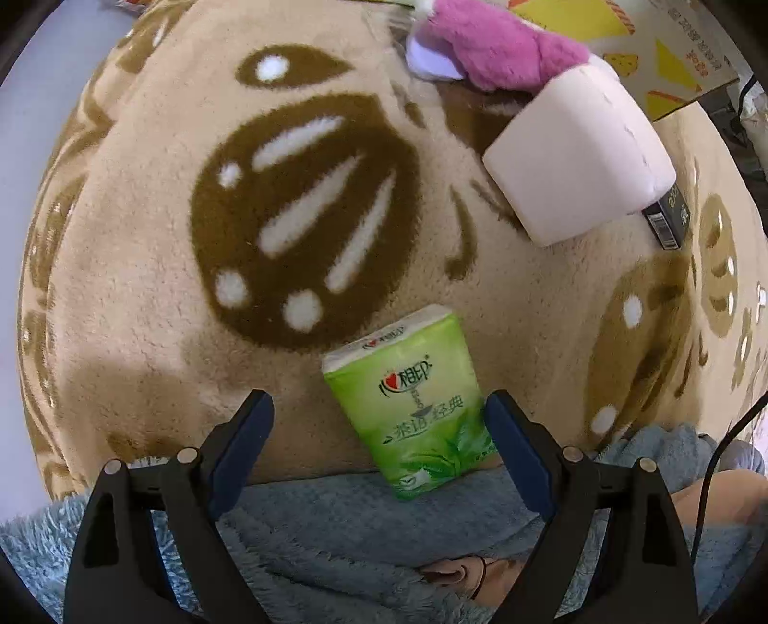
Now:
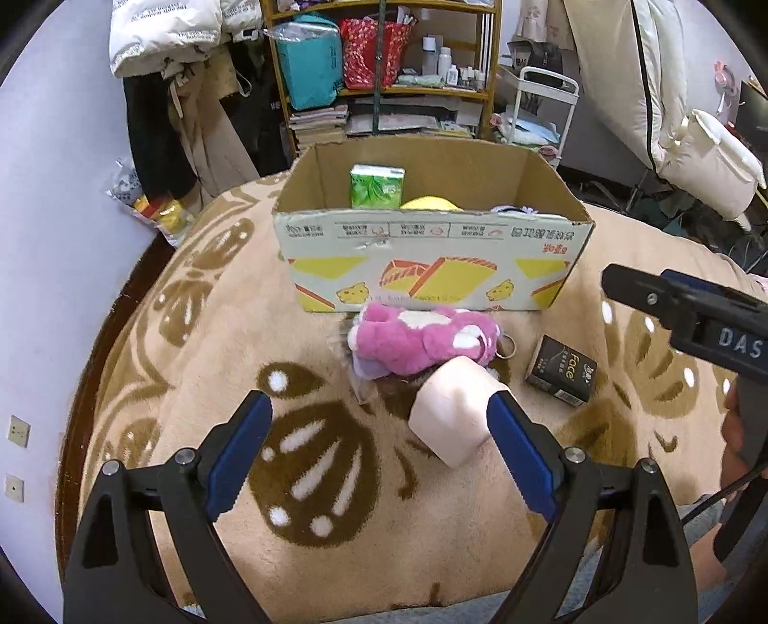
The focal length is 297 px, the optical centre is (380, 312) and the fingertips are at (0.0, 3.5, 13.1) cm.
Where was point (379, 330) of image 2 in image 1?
[475, 1]
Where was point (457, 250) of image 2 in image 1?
out of view
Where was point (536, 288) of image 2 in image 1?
[657, 89]
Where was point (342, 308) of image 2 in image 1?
[396, 2]
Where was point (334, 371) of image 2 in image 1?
[369, 58]
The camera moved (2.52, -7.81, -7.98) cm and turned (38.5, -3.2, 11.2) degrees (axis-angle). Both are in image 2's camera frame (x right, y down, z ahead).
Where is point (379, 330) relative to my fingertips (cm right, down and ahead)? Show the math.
Match in image 1: (475, 1)
Lens distortion: too large to triangulate
Depth ~ 20.8 cm
Right of the camera = (x - centre x) * depth / focal length = (379 - 380) * 20.8 / 297 = -0.1 cm
Down from the camera = (y - centre y) * depth / focal length = (330 - 312) * 20.8 / 297 = 1.3 cm
From the fingertips = (right, down, depth) - fingertips = (-0.1, 1.3, 20.8) - (0.0, 3.5, 13.1) = (-0.1, -2.2, 7.7) cm
Between the fingers? no
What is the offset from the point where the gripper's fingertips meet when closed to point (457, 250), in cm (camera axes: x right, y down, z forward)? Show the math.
Match in image 1: out of view, so can't triangulate
Depth ~ 20.2 cm
Right of the camera ~ 5.5 cm
Down from the camera ~ -4.4 cm
From the fingertips = (right, down, depth) - fingertips = (5.5, -4.4, 20.2) - (0.0, 3.5, 13.1) = (5.5, -7.9, 7.1) cm
Between the fingers? no
